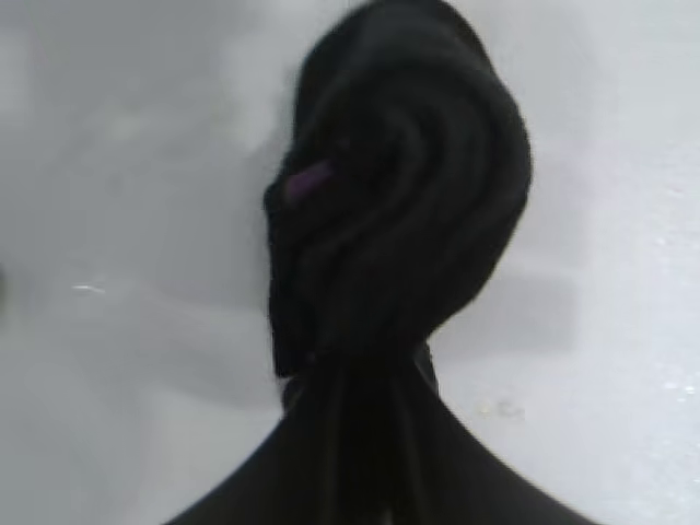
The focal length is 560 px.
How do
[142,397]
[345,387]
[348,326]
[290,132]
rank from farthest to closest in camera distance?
1. [142,397]
2. [290,132]
3. [348,326]
4. [345,387]

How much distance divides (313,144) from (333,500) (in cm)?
7.8

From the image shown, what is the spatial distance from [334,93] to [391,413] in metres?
0.07

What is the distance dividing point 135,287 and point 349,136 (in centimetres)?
8.3

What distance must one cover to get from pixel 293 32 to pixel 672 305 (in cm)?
11.7

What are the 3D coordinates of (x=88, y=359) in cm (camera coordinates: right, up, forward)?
(-8.0, -3.3, 17.0)

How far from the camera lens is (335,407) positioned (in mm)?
93

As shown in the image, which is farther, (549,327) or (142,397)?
(142,397)

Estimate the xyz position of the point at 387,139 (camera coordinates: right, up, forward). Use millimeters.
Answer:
(7, 23, 117)

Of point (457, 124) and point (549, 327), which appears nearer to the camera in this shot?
point (457, 124)

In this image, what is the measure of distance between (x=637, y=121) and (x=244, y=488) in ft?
0.39

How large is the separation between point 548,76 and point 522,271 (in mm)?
49

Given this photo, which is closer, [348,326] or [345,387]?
[345,387]

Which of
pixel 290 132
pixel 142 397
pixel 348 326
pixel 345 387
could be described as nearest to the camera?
pixel 345 387

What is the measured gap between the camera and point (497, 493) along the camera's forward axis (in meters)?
0.07

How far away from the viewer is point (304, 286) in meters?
0.13

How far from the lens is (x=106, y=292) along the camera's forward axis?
0.538 feet

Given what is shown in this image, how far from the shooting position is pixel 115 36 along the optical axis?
14.5cm

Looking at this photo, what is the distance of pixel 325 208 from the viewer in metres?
0.12

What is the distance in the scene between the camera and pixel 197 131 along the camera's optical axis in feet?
0.49

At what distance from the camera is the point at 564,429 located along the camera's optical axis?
6.11 inches

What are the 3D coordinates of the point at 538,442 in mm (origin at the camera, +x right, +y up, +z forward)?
(51, -53, 157)

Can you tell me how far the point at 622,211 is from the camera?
14.0cm
